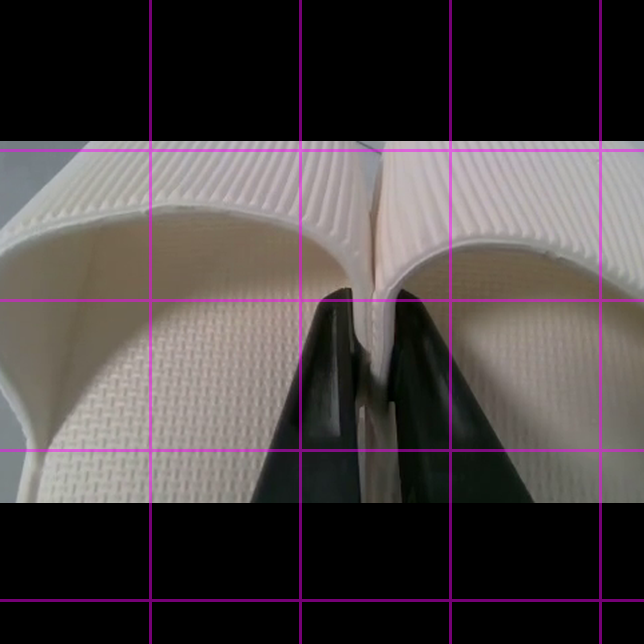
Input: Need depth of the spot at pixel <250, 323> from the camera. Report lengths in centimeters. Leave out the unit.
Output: 21.9
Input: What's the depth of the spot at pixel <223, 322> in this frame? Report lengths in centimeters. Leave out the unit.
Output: 22.6
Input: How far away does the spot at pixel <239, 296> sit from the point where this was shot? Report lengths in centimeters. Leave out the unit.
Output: 22.5
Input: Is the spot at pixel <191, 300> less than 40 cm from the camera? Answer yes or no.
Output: Yes.
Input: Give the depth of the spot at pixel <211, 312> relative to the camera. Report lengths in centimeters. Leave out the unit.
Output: 23.0
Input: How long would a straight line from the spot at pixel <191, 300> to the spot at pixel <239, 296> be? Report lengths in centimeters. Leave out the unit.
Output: 2.8
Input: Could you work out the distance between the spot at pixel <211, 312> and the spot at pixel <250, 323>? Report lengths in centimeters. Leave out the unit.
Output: 2.5
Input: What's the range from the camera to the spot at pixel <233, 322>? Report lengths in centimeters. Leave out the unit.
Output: 22.5
